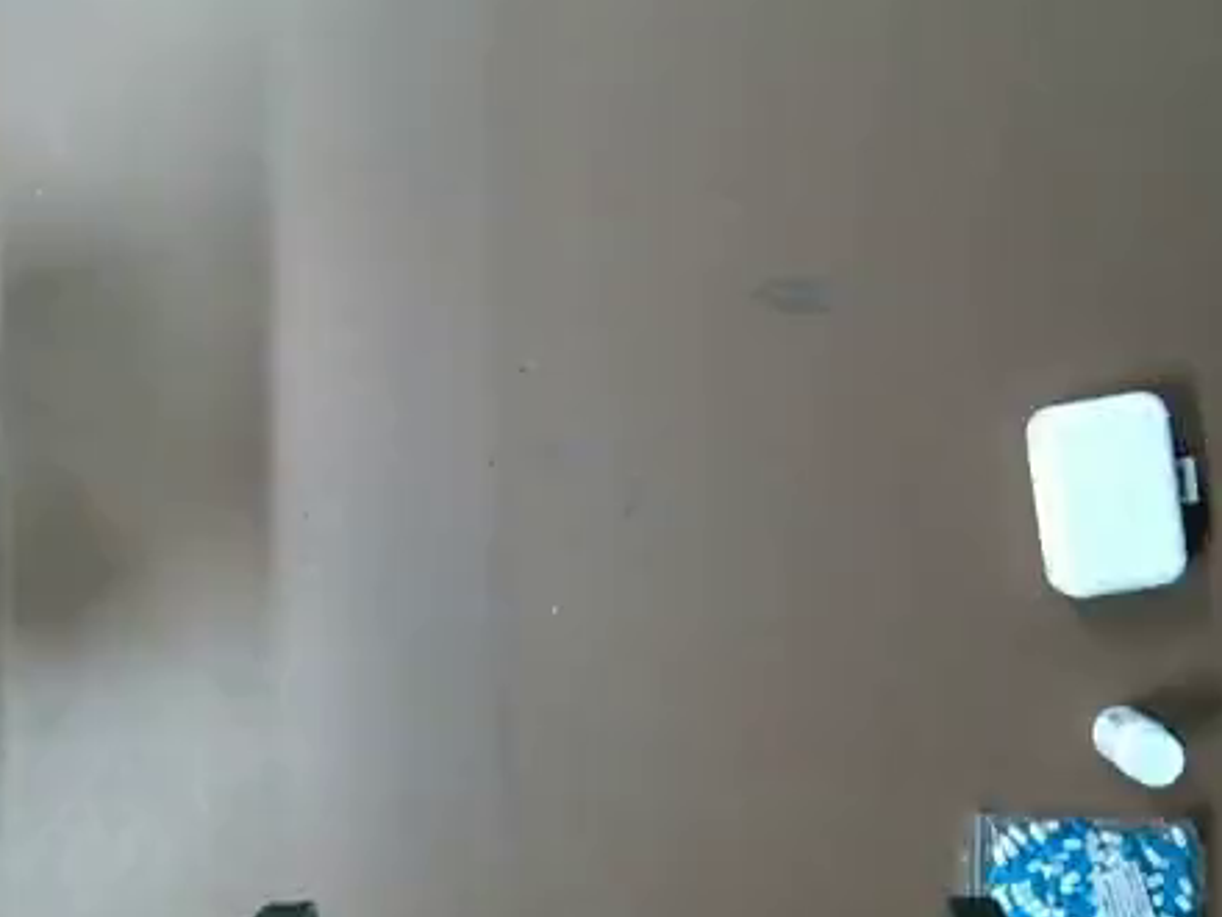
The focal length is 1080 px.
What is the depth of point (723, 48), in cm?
61.1
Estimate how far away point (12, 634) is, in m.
0.641
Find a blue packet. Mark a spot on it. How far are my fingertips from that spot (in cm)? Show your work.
Where the fingertips would meet: at (641, 909), depth: about 15.6 cm
Blue packet: at (1081, 887), depth: about 63.7 cm
Ahead = object depth - fingertip depth = 63.7 - 15.6 = 48.1 cm
Right of the fingertips: about 23.5 cm
Down from the fingertips: about 15.7 cm
Straight-line distance = sqrt(ahead^2 + right^2 + down^2) = sqrt(48.1^2 + 23.5^2 + 15.7^2) = 55.8 cm
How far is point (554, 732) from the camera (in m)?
0.641
